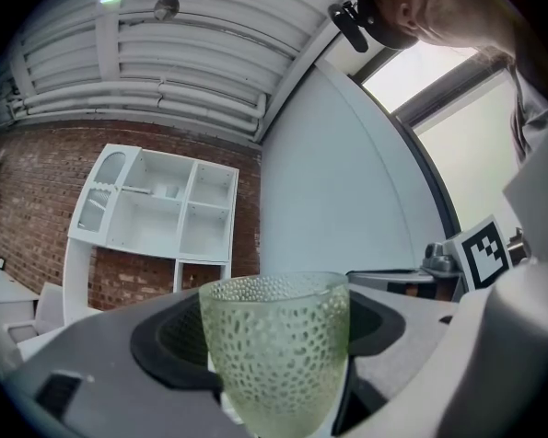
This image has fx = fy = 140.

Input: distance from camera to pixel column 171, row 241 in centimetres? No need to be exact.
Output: 82 centimeters
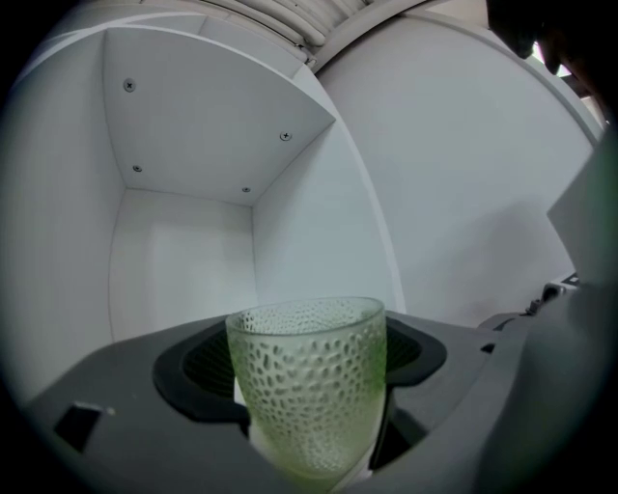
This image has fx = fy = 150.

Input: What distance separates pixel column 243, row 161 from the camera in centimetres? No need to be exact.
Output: 18 centimeters
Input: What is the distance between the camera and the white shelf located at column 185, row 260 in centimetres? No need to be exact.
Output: 19 centimeters
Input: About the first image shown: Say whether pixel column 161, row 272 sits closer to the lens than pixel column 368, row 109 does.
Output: no
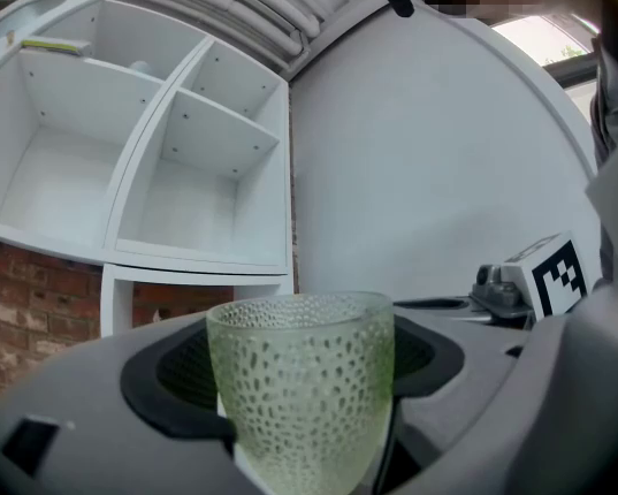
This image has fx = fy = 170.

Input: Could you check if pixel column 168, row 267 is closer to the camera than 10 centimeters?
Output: no
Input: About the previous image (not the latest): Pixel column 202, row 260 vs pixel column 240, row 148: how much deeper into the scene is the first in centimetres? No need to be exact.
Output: 6 centimeters
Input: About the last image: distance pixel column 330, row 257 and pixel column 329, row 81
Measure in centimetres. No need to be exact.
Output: 102 centimeters
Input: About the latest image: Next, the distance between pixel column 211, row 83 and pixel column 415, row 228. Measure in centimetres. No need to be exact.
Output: 82 centimeters
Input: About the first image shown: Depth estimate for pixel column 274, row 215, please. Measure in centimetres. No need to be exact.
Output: 103 centimeters
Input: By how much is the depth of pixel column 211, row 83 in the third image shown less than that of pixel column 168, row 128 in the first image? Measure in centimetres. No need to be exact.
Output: 70 centimeters
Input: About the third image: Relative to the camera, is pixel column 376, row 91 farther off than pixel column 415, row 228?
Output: yes
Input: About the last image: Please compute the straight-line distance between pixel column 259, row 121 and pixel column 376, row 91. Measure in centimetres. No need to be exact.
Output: 55 centimeters
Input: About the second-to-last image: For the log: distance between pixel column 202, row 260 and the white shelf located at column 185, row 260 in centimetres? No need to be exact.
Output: 3 centimeters
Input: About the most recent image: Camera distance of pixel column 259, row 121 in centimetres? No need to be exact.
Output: 48 centimeters
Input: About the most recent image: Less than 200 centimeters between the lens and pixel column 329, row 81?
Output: yes
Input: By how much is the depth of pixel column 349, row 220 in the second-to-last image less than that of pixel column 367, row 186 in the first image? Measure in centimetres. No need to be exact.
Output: 31 centimeters
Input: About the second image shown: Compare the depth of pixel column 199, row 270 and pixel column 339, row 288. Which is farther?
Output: pixel column 199, row 270
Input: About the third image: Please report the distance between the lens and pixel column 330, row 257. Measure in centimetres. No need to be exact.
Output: 67 centimeters
